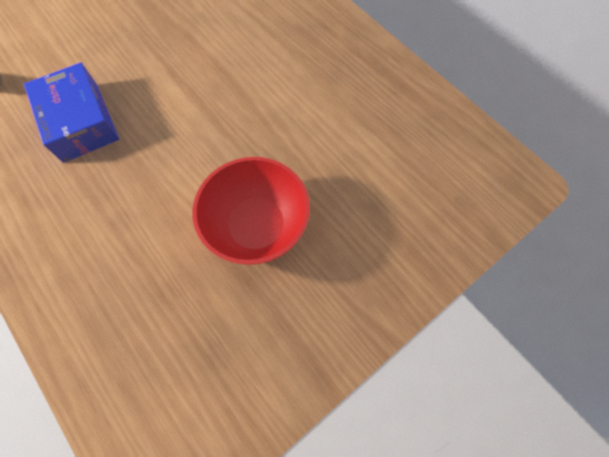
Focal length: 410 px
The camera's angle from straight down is 22 deg.
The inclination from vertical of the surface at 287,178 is 19 deg.
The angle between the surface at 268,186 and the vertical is 40 deg.
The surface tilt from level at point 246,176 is 61 deg.
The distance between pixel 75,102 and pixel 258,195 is 0.172m.
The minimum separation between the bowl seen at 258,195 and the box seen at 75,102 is 0.106m.
